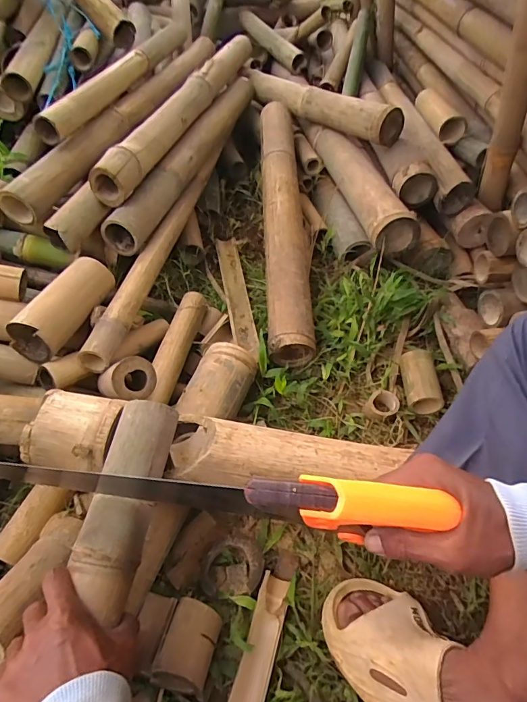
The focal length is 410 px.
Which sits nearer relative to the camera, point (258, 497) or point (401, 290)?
point (258, 497)

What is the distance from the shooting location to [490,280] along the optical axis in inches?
26.80

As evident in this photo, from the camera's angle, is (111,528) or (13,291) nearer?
(111,528)

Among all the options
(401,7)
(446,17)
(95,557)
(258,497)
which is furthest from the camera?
(401,7)

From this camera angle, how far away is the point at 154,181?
2.599 ft

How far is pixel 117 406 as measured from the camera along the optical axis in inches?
18.56

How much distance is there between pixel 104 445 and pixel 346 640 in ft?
1.091

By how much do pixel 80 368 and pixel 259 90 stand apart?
1018mm

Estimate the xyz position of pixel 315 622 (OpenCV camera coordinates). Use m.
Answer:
(0.061, 0.319, 0.484)

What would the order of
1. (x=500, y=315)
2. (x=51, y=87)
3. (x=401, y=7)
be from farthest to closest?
(x=401, y=7) → (x=51, y=87) → (x=500, y=315)

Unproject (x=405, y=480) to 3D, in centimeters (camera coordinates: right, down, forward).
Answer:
(10.1, 9.3, 29.5)

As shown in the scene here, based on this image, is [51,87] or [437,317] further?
[51,87]

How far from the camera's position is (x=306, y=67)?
4.394 feet

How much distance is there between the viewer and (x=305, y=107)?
1066 mm

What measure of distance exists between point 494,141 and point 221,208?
0.623 meters

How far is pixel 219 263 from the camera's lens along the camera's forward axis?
3.041ft

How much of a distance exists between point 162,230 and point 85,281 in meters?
0.215

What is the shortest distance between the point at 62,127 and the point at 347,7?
1.491 meters

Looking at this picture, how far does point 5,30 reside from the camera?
1003 mm

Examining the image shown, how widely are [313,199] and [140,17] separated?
71.9 cm

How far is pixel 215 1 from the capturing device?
63.08 inches

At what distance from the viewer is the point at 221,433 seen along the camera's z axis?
46.5 centimetres

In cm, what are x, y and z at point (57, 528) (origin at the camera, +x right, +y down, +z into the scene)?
(-25.3, 21.8, 50.7)
